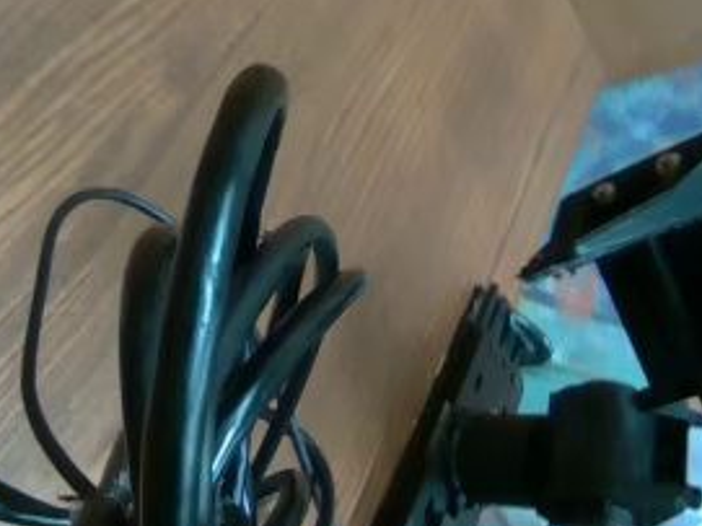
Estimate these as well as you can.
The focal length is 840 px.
Compare point (462, 361) with point (99, 304): which one is closer to the camera? Answer: Point (99, 304).
Please compute the straight-line distance between point (226, 22) and point (187, 60). Answer: ~4.9 cm.
Which is the more faraway one, point (490, 265) or point (187, 60)? Answer: Point (490, 265).
Point (226, 22): less than 90 cm from camera? (yes/no) Answer: Yes.
Am I right that point (397, 415) is closer to the camera than point (104, 123), or not? (yes/no) Answer: No.
